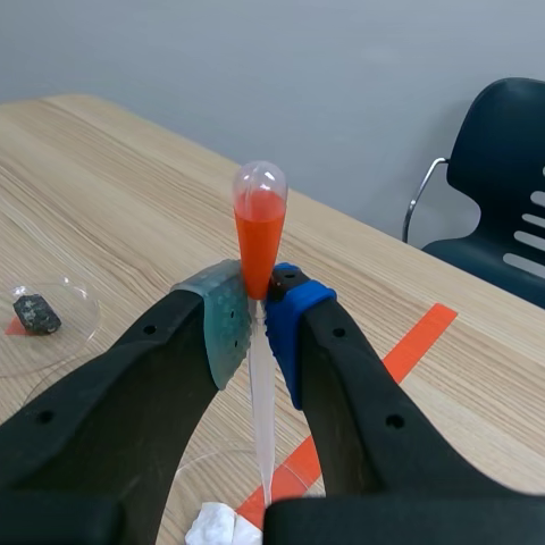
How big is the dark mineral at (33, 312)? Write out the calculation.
Real size ≈ 3.1 cm
Opposite edges: (21, 296), (49, 333)
Size in the image = √((49 − 21)² + (333 − 296)²) = 46 px
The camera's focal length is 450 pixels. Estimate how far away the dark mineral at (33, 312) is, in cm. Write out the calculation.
Depth = focal length × real size / size in the image = 450 × 3.1 / 46 = 30.3 cm
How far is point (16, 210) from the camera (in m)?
0.418
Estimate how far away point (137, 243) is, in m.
0.396
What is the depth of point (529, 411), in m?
0.289
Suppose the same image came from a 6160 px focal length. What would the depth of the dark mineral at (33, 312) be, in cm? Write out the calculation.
Depth = focal length × real size / size in the image = 6160 × 3.1 / 46 = 415.1 cm
